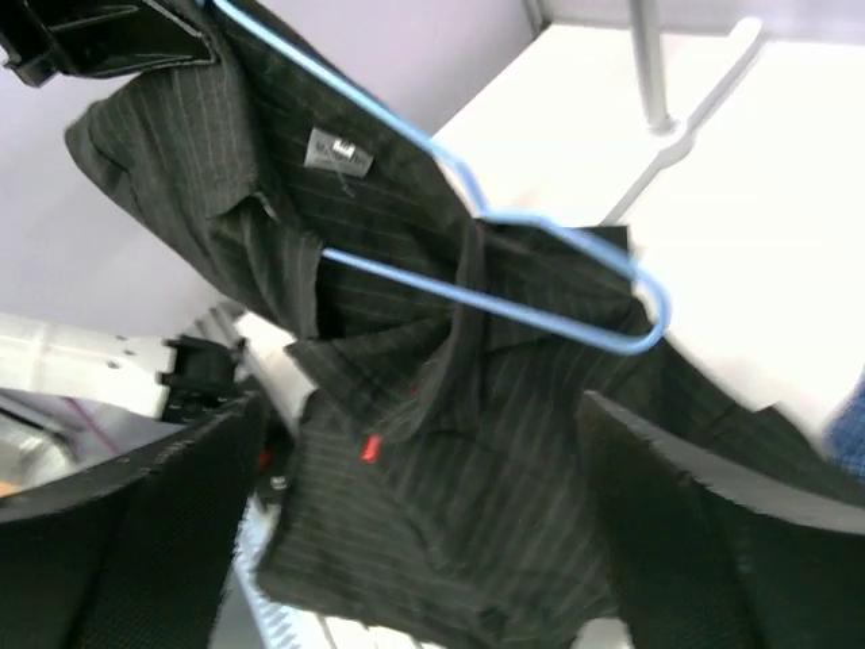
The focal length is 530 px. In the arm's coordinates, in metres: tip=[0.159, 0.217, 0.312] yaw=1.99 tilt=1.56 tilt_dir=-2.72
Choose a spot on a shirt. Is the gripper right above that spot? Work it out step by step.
Shirt: at (514, 473)
Going straight down, the gripper lands at: (599, 592)
Offset right in the picture ≈ -0.032 m
Offset up in the picture ≈ 0.063 m
Picture right, in the arm's axes = (cos(yaw), sin(yaw)) = (cos(1.99), sin(1.99)) = (-0.407, 0.913)
Picture up, in the arm's axes = (-sin(yaw), cos(yaw)) = (-0.913, -0.407)
Move = offset right × picture right + offset up × picture up = -0.032 × (-0.407, 0.913) + 0.063 × (-0.913, -0.407) = (-0.044, -0.055) m
Goal = tip + move = (0.159, 0.217) + (-0.044, -0.055) = (0.115, 0.162) m
Length of the move = √((-0.044)² + (-0.055)²) = 0.070 m
Lined up (within 0.02 m)? 0.070 ≥ 0.02, so no
